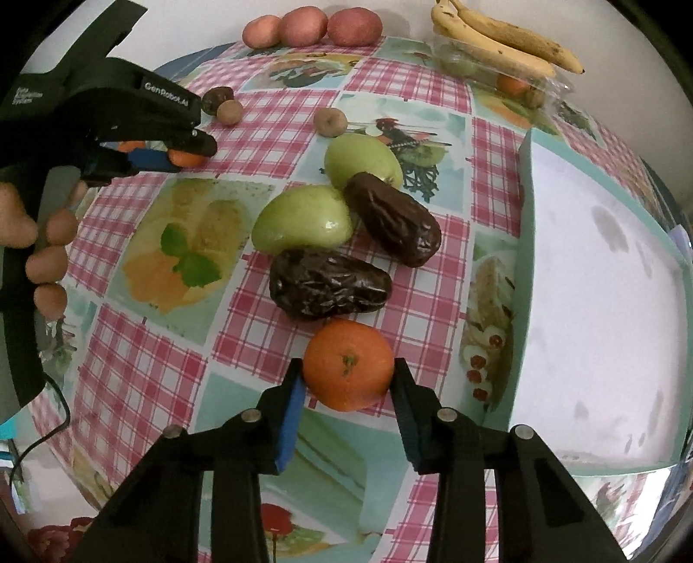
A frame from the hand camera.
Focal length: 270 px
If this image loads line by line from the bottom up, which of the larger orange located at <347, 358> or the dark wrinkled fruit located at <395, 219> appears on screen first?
The larger orange.
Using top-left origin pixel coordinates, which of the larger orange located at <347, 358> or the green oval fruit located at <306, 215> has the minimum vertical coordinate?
The green oval fruit.
